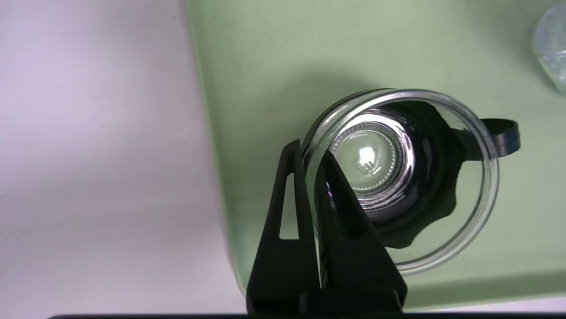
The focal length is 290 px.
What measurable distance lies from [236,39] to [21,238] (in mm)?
186

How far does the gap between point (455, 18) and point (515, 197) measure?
0.105 meters

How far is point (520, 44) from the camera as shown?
0.492ft

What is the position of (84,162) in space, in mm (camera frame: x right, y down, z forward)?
(-122, 1, 174)

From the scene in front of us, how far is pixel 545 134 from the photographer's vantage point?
0.155 m

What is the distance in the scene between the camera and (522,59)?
0.494 ft

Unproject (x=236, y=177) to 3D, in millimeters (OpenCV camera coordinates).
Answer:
(-27, 10, 168)

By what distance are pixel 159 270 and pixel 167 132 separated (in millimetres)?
88

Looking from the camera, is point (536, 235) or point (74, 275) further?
point (74, 275)

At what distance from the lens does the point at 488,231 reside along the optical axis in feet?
0.537

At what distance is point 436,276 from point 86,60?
24.3 centimetres

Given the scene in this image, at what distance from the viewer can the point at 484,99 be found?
0.507 ft

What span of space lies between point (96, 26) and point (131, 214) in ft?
0.368

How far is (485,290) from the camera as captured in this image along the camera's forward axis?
0.548 ft

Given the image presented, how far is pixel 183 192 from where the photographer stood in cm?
17.3

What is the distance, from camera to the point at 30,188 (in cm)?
17.8

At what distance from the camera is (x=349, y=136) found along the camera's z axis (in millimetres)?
165

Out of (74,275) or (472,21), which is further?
(74,275)

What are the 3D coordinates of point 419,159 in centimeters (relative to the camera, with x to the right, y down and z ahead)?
(7.8, -0.1, 16.1)

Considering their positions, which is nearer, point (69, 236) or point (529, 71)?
point (529, 71)

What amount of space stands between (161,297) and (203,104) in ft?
0.415
